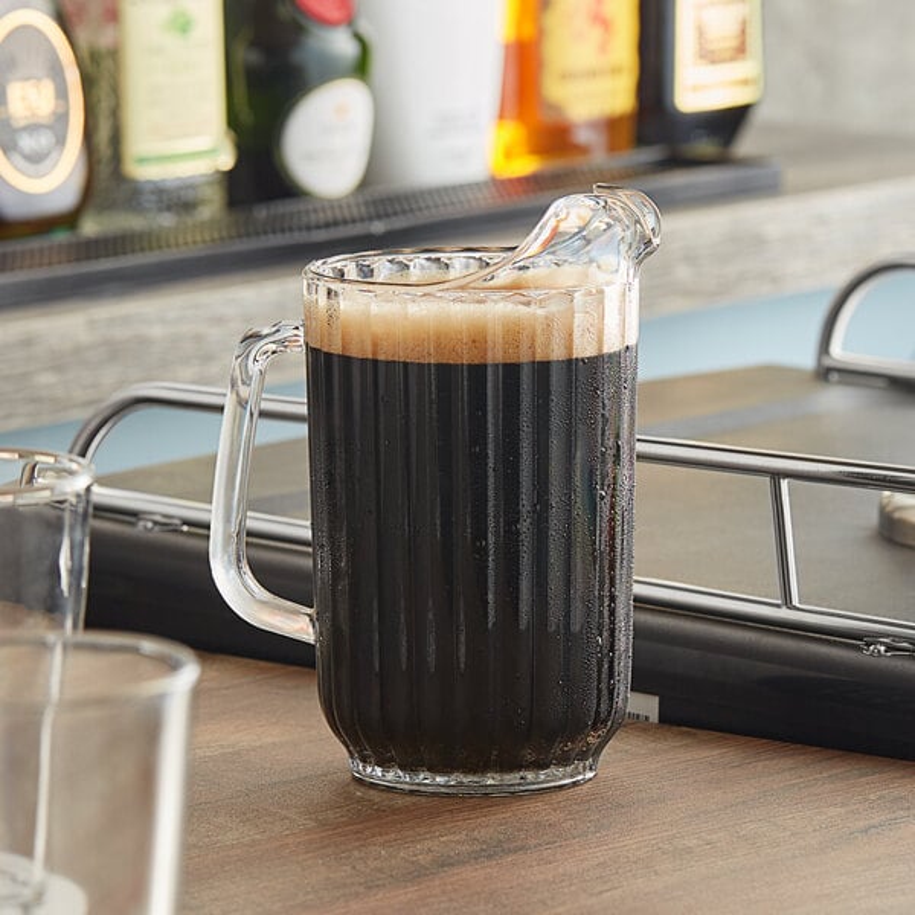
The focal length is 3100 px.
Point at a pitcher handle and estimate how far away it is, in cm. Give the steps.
Location: (237, 487)
Opposite edges: (249, 331), (252, 624)
Apparent size = √((252 - 249)² + (624 - 331)²) = 293 px
Physical size ≈ 11.8 cm
Depth = focal length × physical size / apparent size = 3100 × 11.8 / 293 = 124.8 cm
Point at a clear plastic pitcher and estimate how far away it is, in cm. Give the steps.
Location: (462, 499)
Opposite edges: (439, 787), (481, 252)
Apparent size = √((481 - 439)² + (787 - 252)²) = 537 px
Physical size ≈ 20.9 cm
Depth = focal length × physical size / apparent size = 3100 × 20.9 / 537 = 120.7 cm
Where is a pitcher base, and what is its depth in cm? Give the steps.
Location: (475, 778)
Opposite edges: (359, 778), (593, 775)
Apparent size = √((593 - 359)² + (778 - 775)²) = 234 px
Physical size ≈ 9.3 cm
Depth = focal length × physical size / apparent size = 3100 × 9.3 / 234 = 123.2 cm
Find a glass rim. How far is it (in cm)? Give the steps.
Location: (436, 285)
Opposite edges: (302, 270), (629, 282)
Apparent size = √((629 - 302)² + (282 - 270)²) = 327 px
Physical size ≈ 12.6 cm
Depth = focal length × physical size / apparent size = 3100 × 12.6 / 327 = 119.4 cm
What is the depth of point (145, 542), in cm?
145.7
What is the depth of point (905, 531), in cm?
141.9
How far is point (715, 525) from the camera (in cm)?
146.9
